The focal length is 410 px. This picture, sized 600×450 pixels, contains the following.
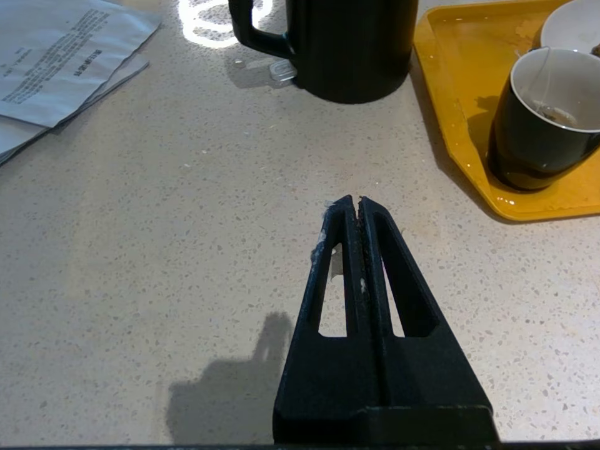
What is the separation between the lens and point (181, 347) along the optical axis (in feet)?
1.03

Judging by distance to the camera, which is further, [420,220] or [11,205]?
[11,205]

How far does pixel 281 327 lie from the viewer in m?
0.32

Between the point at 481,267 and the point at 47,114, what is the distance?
0.44 m

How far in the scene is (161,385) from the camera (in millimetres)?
302

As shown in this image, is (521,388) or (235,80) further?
(235,80)

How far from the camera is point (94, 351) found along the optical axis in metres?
0.32

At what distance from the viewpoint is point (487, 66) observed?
0.45 m

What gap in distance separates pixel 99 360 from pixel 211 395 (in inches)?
3.61

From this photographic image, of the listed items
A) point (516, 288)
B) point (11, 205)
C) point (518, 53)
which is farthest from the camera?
point (518, 53)

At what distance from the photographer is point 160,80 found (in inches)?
18.09

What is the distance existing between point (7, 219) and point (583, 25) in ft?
2.10

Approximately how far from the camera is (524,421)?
0.28 meters

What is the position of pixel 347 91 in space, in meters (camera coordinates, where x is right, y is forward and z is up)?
(0.050, 0.416, 0.137)

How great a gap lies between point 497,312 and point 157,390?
26.7 cm

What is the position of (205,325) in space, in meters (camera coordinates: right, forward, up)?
(-0.074, 0.322, -0.079)

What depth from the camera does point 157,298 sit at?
0.34 metres

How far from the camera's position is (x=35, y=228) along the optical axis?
0.37m

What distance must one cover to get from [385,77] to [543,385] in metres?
0.31

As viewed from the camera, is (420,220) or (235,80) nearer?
(420,220)

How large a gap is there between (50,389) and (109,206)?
0.518ft

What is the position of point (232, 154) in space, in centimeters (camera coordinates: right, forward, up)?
(-6.5, 40.4, 6.9)

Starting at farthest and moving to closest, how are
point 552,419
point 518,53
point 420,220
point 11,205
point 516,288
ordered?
point 518,53 → point 11,205 → point 420,220 → point 516,288 → point 552,419
